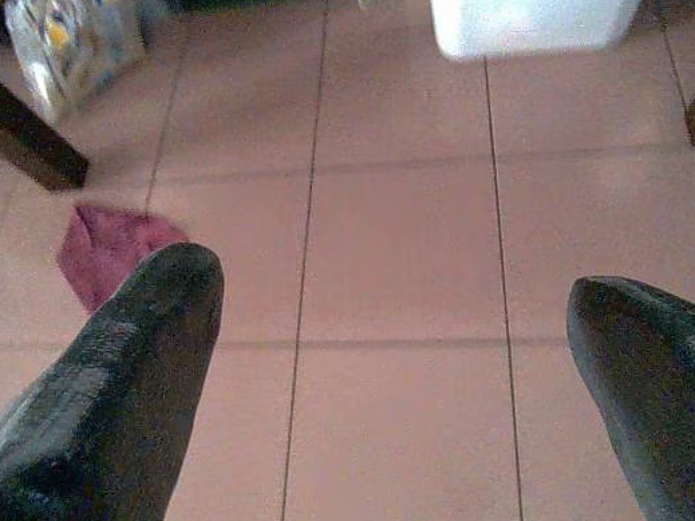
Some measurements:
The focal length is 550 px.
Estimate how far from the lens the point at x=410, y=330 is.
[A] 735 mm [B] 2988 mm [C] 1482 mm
[A]

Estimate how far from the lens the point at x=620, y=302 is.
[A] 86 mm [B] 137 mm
[A]

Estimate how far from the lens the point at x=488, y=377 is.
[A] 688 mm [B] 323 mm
[A]

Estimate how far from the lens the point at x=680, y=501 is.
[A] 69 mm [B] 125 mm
[A]

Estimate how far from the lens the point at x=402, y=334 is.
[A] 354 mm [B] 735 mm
[B]

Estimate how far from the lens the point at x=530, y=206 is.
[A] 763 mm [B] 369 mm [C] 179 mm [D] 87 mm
[A]

